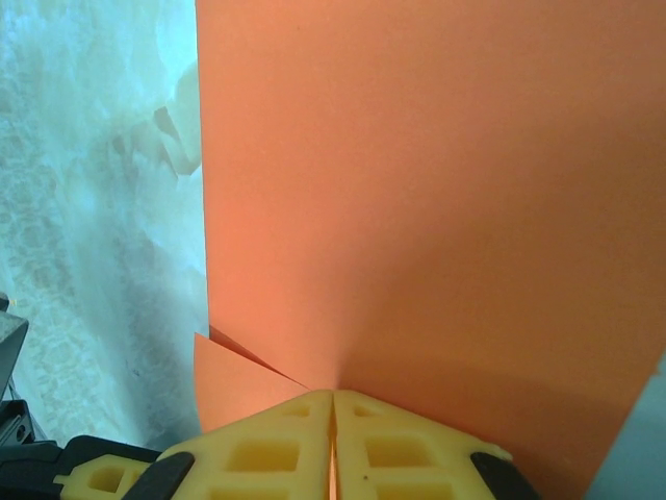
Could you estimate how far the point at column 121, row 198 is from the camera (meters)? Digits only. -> 0.153
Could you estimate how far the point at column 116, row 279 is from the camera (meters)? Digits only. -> 0.176
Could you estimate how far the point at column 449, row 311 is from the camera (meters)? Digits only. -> 0.070
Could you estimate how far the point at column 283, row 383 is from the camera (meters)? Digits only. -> 0.108
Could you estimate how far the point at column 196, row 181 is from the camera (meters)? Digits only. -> 0.115
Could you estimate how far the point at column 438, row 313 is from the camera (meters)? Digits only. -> 0.071
